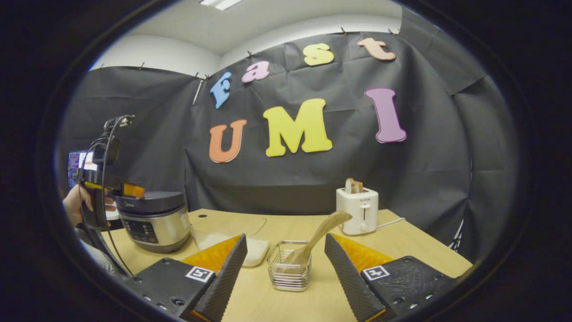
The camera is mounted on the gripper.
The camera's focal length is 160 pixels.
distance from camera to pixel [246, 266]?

Roughly 11 inches.

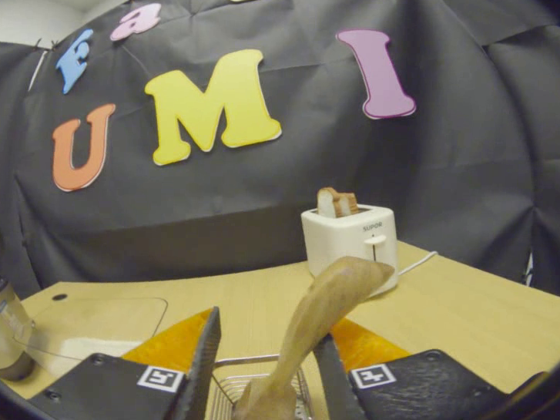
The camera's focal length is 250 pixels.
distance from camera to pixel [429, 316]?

Roughly 12 inches.

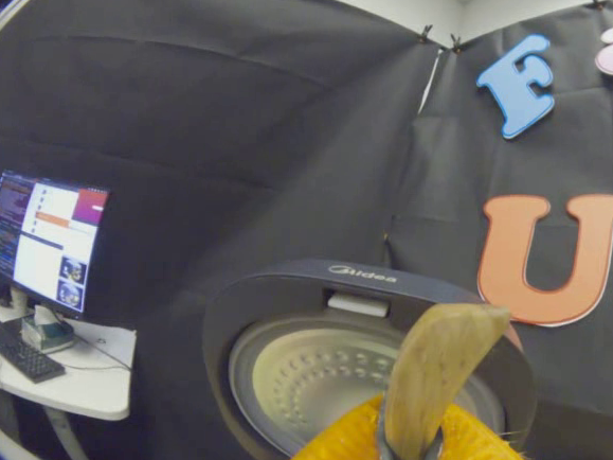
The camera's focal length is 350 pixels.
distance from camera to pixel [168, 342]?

Roughly 38 inches.

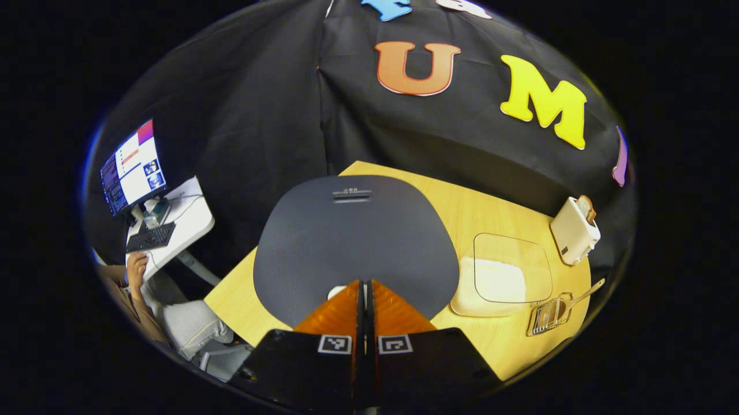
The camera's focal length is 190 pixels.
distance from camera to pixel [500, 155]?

Roughly 17 inches.

